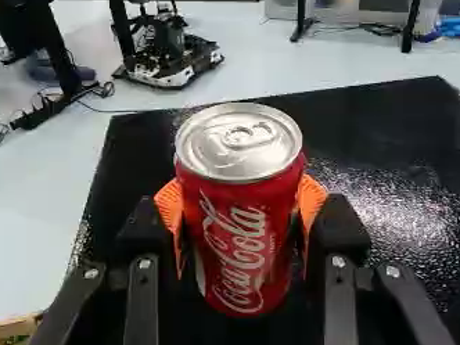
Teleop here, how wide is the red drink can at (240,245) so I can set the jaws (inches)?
2.0

